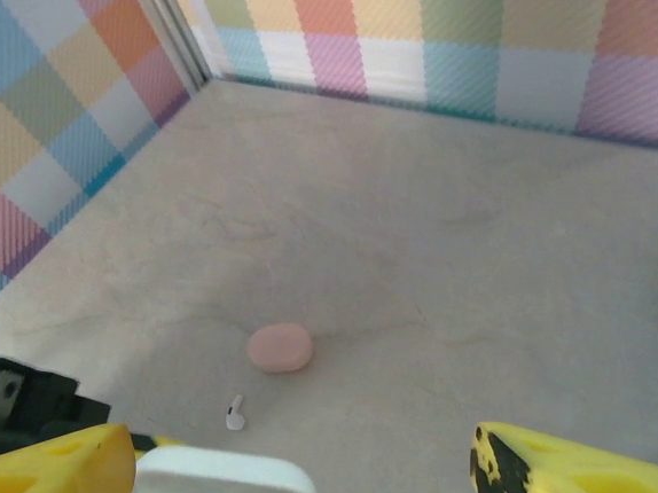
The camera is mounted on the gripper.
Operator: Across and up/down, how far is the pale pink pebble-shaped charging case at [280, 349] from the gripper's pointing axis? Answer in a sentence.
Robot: Aligning the claw with the pale pink pebble-shaped charging case at [280, 349] in the gripper's frame takes 0.015 metres to the left and 0.167 metres down.
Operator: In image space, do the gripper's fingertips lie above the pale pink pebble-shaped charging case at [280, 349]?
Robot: No.
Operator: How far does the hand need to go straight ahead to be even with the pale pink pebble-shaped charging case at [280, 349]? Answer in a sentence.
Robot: To be level with the pale pink pebble-shaped charging case at [280, 349], the gripper must still advance 0.270 metres.
